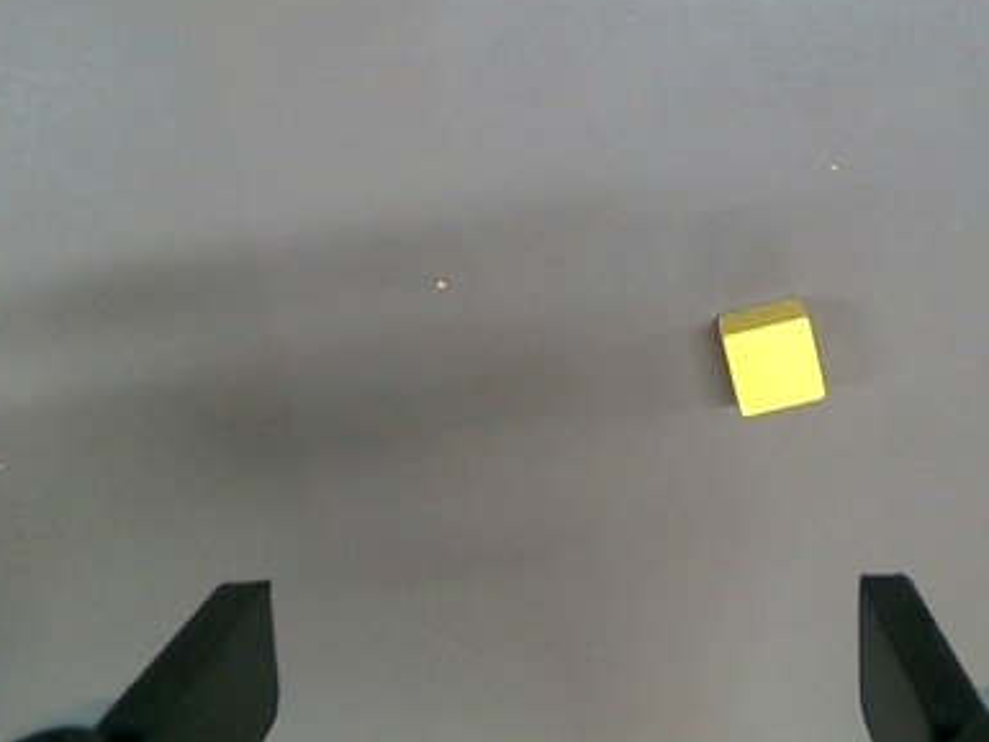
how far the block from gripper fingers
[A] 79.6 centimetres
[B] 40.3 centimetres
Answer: B
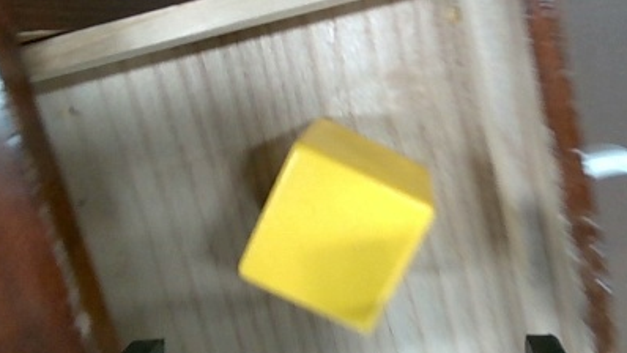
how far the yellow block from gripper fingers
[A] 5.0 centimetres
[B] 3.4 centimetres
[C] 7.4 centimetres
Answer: B
